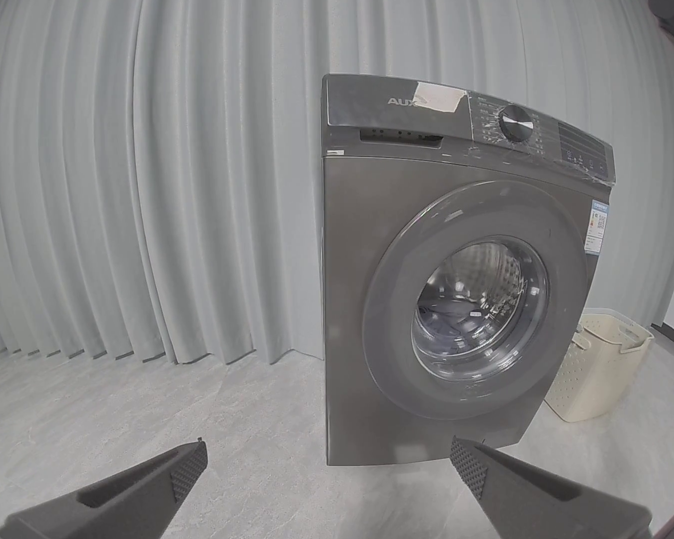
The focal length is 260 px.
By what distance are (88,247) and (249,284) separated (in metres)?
0.726

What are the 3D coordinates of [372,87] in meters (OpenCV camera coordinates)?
(0.051, -0.259, 0.336)

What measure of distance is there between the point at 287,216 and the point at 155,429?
2.849ft

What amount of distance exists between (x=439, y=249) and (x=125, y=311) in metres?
1.163

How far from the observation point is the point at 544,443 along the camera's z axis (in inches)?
23.24

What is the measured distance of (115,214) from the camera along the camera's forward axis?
0.799 m

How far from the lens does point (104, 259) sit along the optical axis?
85.2 centimetres

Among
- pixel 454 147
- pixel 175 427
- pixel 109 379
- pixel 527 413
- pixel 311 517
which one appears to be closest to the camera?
pixel 454 147

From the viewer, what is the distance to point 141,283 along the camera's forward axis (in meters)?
0.900

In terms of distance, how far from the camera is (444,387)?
496 mm

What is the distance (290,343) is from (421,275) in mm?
806

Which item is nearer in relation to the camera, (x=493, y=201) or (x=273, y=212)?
(x=493, y=201)

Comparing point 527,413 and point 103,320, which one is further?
point 103,320

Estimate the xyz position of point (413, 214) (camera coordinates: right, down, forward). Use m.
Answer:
(0.116, -0.085, 0.394)

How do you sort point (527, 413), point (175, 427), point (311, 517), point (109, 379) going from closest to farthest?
point (311, 517)
point (527, 413)
point (175, 427)
point (109, 379)

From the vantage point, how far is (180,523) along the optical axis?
0.365 m

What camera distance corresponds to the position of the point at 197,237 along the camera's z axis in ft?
2.786

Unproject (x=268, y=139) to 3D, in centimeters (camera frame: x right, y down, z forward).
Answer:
(-22.6, -45.2, 84.1)

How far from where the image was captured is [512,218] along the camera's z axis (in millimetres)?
405

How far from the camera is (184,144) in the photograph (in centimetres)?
77.0

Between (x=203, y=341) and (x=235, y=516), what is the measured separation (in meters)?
0.766

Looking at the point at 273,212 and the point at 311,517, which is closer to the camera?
the point at 311,517

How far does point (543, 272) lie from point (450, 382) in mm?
294
